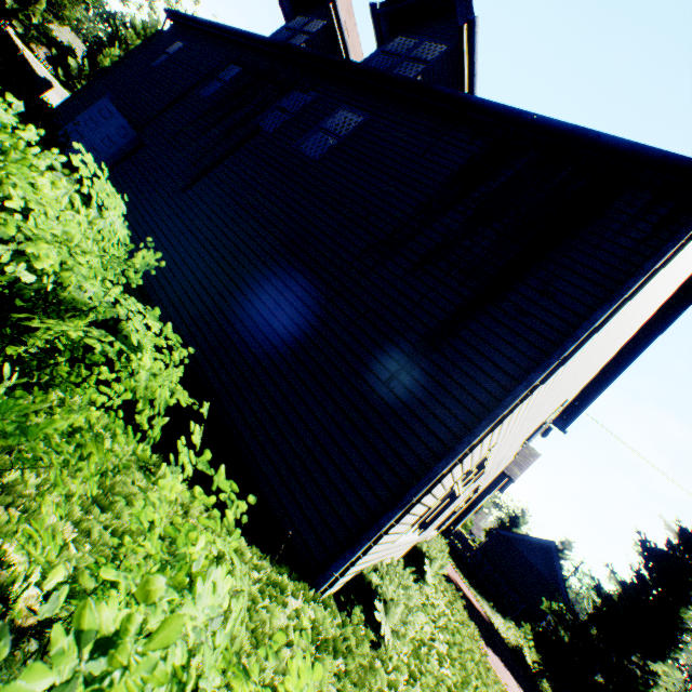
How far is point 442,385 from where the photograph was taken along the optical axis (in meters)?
4.43

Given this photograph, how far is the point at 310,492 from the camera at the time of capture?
14.2ft

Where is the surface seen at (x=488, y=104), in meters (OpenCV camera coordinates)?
(2.43, -4.13, 5.92)

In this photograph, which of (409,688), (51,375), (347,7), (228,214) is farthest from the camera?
(347,7)

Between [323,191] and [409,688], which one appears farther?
[323,191]

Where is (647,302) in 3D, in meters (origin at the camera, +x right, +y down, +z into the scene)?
(5.28, -0.77, 6.07)

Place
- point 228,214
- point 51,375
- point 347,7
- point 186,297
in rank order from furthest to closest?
1. point 347,7
2. point 228,214
3. point 186,297
4. point 51,375

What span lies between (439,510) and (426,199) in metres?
6.17

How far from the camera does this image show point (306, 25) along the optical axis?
441 inches

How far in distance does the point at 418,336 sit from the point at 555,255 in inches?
85.5

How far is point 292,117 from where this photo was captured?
843cm

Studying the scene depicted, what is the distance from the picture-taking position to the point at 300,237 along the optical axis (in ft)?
21.3

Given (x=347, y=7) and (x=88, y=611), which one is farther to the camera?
(x=347, y=7)

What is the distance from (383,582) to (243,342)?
4.01 m

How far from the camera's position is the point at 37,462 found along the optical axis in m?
1.88

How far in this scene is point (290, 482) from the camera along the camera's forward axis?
4457 millimetres

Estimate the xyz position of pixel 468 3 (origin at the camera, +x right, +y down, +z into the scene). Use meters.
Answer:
(2.70, -7.54, 7.62)

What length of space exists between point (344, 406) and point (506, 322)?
2.41 meters

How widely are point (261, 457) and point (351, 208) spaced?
15.1ft

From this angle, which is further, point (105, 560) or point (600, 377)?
point (600, 377)

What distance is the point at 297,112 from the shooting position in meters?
8.45

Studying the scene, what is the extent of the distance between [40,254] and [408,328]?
13.9ft

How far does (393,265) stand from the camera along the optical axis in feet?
18.1
